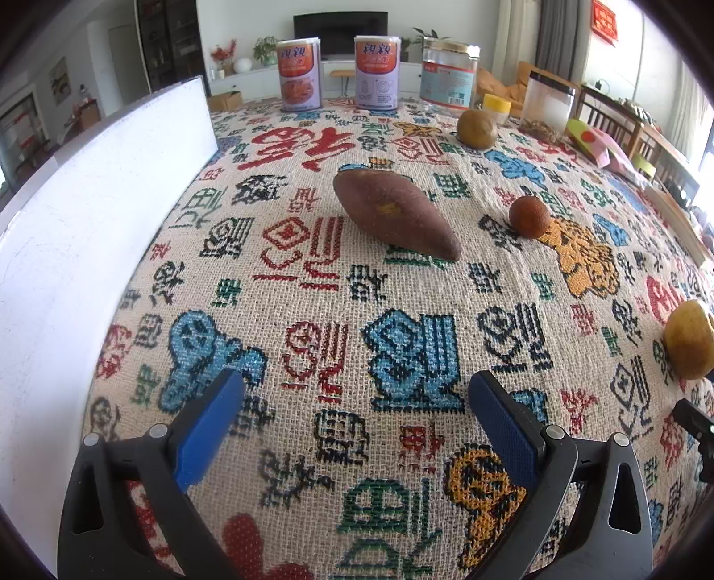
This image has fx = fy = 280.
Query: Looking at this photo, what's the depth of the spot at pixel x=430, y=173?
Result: roughly 0.212 m
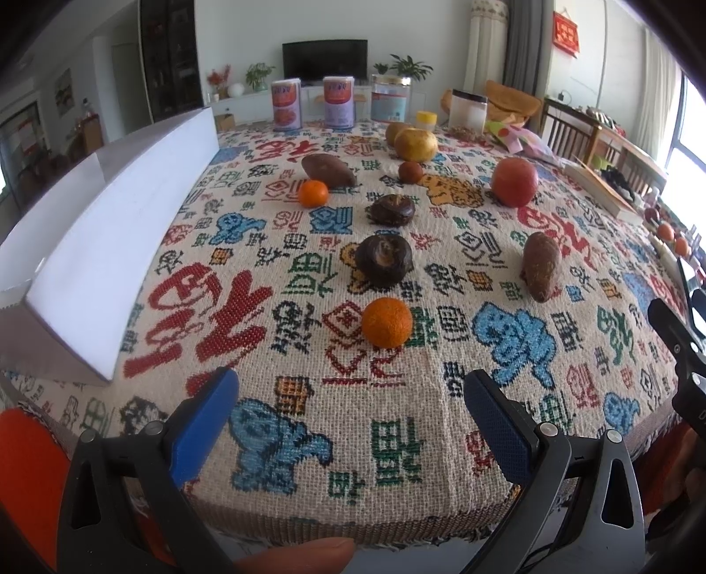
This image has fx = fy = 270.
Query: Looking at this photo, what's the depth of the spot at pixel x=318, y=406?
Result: roughly 0.140 m
